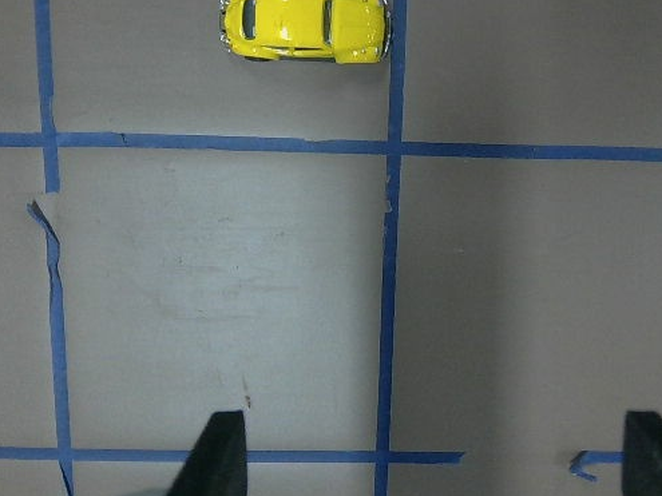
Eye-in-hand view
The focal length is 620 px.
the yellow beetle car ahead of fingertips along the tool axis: 25.7cm
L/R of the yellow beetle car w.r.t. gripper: left
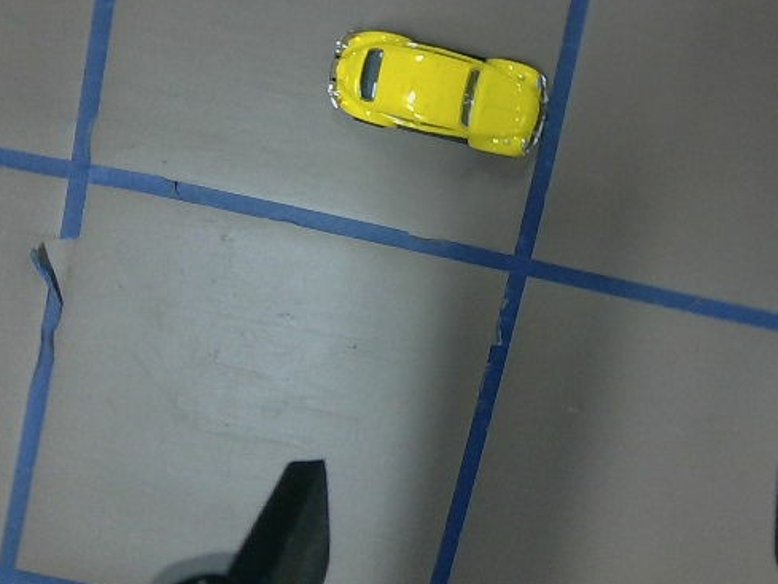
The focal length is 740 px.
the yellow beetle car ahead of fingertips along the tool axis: 21.2cm
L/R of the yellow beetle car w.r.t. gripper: left
